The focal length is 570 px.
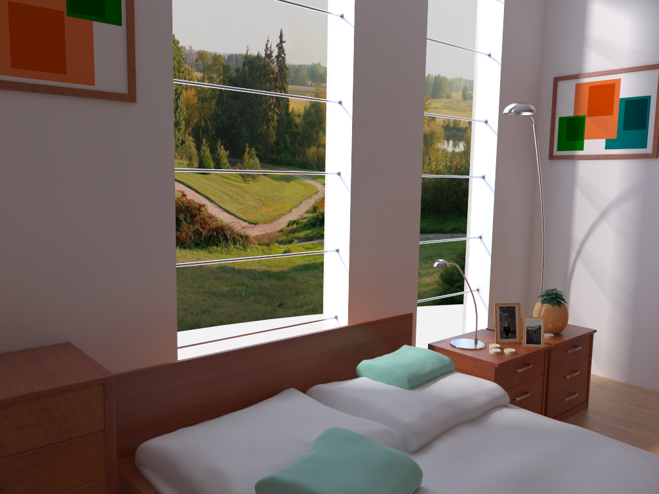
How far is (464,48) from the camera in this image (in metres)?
3.29

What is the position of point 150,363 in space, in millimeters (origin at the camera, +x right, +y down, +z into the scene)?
(-671, 437, 2136)

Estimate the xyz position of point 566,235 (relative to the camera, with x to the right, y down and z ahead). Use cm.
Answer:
(151, -7, 364)

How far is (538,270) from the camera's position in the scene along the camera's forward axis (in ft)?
12.5

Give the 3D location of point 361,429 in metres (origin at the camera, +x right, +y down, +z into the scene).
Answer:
(0.10, 0.59, 1.85)

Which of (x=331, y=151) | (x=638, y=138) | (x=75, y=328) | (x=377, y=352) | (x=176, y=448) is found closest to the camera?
(x=176, y=448)

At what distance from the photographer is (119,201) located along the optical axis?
6.56 ft

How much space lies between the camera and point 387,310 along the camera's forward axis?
296 cm

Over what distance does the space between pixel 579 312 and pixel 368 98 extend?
200 centimetres

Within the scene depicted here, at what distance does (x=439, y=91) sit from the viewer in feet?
17.5

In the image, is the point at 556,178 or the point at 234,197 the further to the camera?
the point at 234,197

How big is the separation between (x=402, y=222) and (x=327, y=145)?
563 millimetres

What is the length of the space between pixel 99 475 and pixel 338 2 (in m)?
2.20

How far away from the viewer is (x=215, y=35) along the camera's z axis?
14.5ft

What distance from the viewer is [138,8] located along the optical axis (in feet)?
6.47

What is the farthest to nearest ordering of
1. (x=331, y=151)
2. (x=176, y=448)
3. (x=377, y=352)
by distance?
(x=331, y=151) → (x=377, y=352) → (x=176, y=448)

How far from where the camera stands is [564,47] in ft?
11.7

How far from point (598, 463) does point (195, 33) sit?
387cm

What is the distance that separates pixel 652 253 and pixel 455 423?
195 centimetres

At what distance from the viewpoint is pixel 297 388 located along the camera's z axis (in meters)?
2.29

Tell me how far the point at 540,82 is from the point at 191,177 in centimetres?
259

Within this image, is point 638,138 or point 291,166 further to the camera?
point 291,166

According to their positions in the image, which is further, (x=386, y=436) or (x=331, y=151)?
(x=331, y=151)
